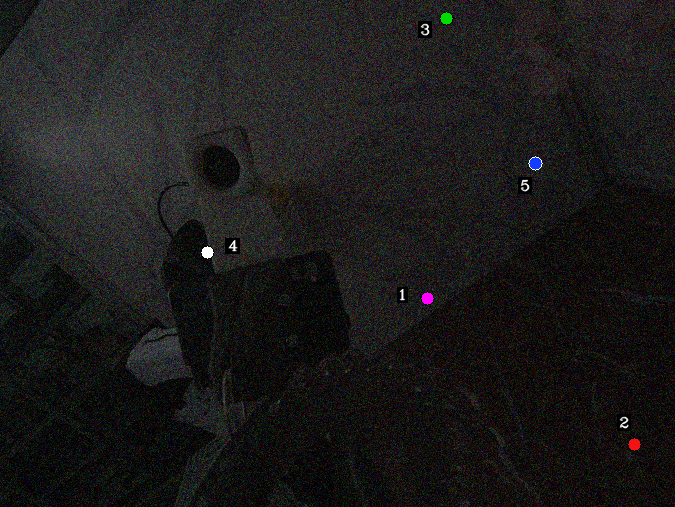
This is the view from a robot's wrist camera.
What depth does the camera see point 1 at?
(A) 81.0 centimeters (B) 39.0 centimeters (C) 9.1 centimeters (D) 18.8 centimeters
A
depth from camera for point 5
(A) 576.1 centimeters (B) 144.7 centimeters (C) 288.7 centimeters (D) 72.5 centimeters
D
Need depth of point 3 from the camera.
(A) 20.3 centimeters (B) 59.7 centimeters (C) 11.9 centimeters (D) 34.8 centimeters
B
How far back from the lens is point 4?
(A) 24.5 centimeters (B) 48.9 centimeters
A
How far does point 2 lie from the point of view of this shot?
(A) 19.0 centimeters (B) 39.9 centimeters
B
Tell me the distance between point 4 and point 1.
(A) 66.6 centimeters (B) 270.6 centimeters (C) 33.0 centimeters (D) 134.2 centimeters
A
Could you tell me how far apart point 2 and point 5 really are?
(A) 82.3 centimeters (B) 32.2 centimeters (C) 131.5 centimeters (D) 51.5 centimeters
D
